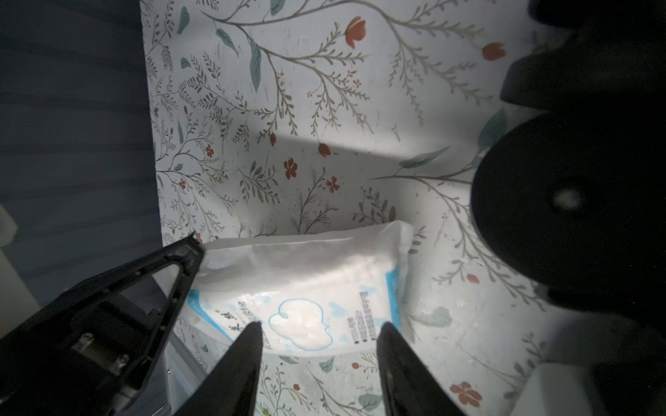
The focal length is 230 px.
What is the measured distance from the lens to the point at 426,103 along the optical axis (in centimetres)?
13.6

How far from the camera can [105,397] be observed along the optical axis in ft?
0.409

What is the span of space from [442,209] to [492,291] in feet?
0.167

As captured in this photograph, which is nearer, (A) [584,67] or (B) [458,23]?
(A) [584,67]

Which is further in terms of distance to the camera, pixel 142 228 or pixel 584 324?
pixel 142 228

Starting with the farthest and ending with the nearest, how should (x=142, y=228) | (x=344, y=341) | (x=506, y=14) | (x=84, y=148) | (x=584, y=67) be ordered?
(x=142, y=228) > (x=84, y=148) > (x=344, y=341) > (x=506, y=14) > (x=584, y=67)

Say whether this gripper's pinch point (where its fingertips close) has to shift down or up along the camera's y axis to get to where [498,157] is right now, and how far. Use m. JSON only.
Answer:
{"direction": "up", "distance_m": 0.066}

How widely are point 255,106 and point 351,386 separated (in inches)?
10.06

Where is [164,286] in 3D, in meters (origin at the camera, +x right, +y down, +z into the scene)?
(-0.098, 0.049, 0.147)

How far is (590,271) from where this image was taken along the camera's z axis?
0.070 meters

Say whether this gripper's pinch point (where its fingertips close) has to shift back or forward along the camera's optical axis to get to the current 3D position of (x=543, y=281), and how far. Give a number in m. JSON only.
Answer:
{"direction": "back", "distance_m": 0.017}

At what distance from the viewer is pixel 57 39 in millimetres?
293

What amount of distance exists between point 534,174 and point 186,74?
12.88 inches

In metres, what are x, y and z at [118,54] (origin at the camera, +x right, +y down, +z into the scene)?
(-0.296, -0.203, 0.341)

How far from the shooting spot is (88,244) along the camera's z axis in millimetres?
378

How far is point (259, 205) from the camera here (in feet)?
0.788

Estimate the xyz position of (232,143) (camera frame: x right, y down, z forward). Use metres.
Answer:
(-0.093, -0.059, 0.247)

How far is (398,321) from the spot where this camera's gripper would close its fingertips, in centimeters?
6.1

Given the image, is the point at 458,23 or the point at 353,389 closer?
the point at 458,23

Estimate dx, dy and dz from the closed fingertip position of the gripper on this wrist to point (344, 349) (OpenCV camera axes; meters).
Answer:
(0.016, 0.039, 0.058)

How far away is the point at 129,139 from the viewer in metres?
0.380

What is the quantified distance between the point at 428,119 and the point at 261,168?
0.502 ft

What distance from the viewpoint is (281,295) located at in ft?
0.435

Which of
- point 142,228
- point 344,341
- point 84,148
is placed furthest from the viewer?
point 142,228

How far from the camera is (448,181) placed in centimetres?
13.6

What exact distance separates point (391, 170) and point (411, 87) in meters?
0.047

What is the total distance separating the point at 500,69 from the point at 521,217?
0.076 meters
